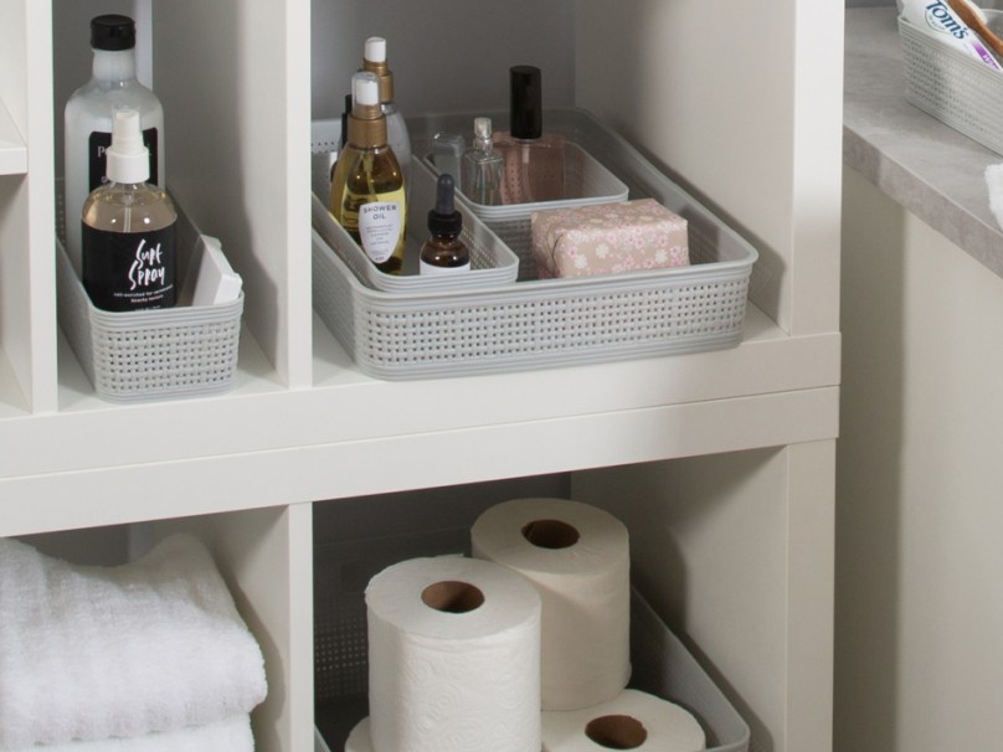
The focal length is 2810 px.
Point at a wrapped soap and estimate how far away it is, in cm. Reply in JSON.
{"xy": [607, 240], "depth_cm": 168.3}
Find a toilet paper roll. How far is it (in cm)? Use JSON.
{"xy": [453, 669], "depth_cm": 171.4}
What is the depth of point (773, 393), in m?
1.717
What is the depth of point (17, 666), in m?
1.657
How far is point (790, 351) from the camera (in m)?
1.708
